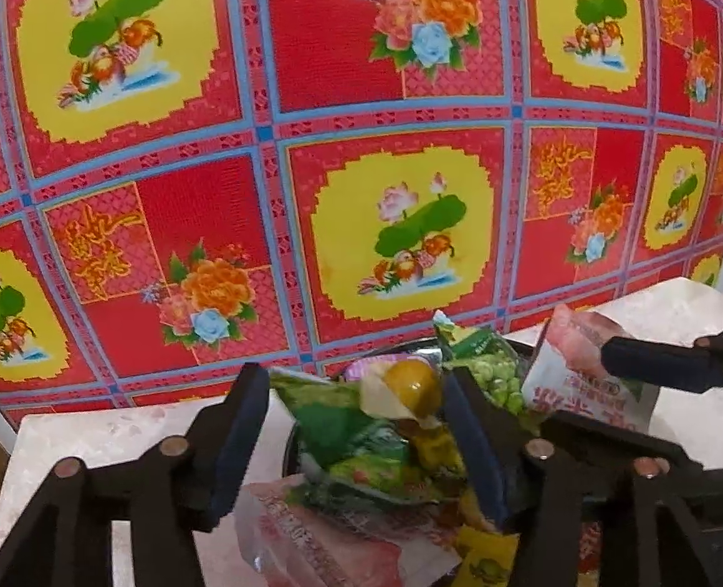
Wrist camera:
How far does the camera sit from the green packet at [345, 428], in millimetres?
Around 122 mm.

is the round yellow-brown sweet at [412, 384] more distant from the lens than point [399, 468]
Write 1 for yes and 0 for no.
1

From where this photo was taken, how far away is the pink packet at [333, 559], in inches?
Around 3.8 in.

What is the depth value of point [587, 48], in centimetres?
Around 18.2 cm.

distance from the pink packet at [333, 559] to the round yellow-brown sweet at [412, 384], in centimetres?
Around 7.1 cm.

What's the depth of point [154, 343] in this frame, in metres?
Around 0.223 m.

